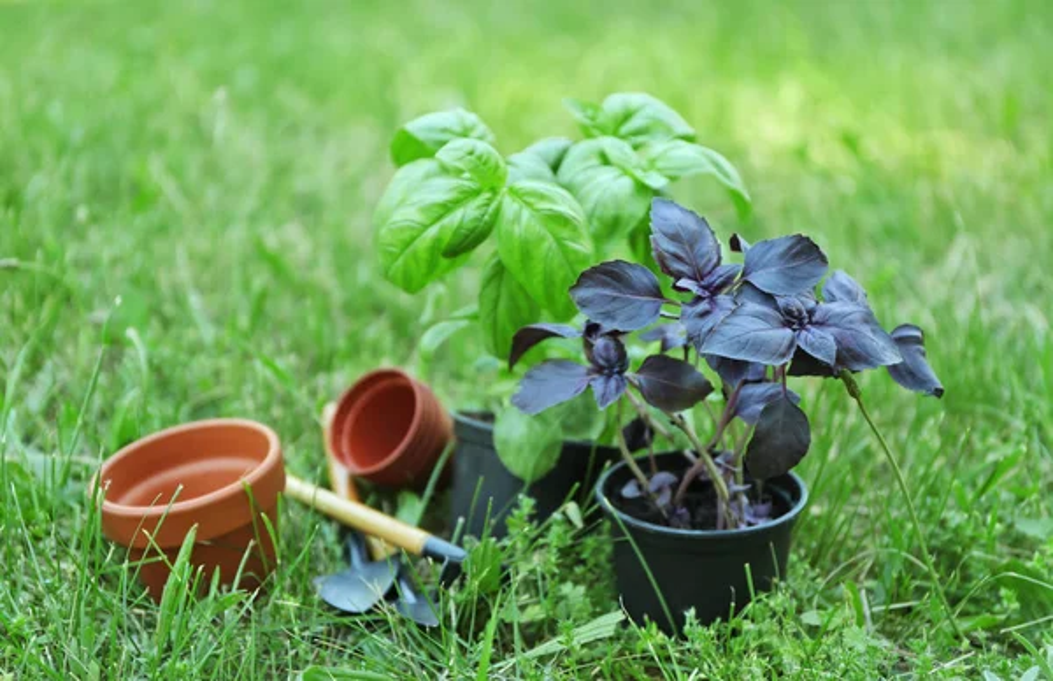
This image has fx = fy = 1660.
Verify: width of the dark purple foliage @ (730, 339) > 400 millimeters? Nope
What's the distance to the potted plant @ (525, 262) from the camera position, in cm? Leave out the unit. 99.2
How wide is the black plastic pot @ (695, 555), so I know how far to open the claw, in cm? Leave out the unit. 10.3
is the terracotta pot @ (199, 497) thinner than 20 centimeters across Yep
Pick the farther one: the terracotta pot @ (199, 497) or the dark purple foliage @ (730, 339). terracotta pot
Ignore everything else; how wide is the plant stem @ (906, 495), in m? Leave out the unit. 0.002
